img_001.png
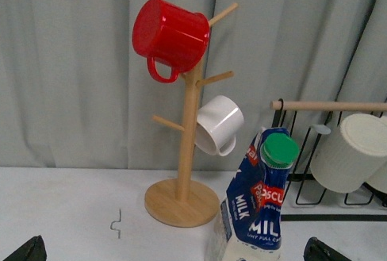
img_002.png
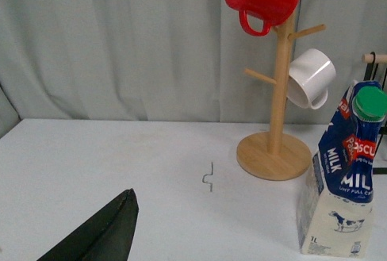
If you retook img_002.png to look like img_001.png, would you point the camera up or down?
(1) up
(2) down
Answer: (1)
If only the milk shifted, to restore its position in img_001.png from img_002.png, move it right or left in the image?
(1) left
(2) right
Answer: (1)
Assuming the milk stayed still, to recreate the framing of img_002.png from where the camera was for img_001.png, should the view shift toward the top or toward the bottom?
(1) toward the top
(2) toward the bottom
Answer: (2)
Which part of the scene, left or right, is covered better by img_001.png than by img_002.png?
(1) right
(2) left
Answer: (1)
